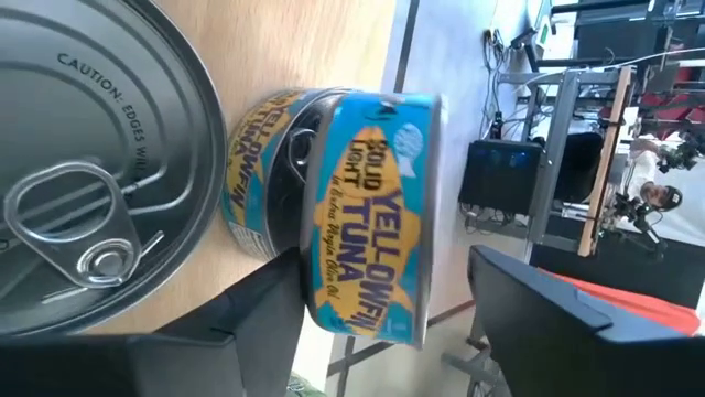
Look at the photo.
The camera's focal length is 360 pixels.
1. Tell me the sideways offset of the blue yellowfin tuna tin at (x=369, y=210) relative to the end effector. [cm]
left by 0.8cm
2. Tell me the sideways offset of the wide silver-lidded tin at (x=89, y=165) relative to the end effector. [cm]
left by 7.1cm
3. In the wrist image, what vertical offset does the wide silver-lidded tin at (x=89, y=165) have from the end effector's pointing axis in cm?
up by 3.5cm
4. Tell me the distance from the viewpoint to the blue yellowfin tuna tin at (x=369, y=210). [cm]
9.0cm
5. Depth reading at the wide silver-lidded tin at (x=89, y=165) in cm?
8.0cm
